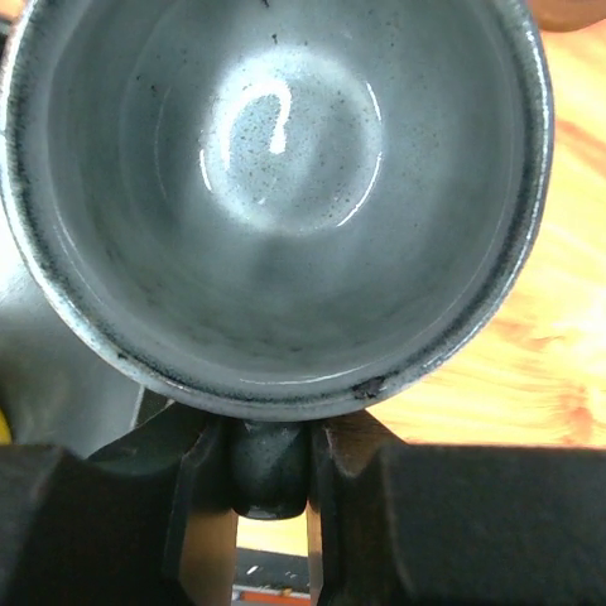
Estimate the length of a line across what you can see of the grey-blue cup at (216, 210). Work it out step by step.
Actual size ≈ 8.6 cm
Edges: (5, 210), (540, 210)
Size in pixels = 540 - 5 = 535 px
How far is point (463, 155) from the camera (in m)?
0.095
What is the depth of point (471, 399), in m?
0.266
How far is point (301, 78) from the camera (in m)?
0.108
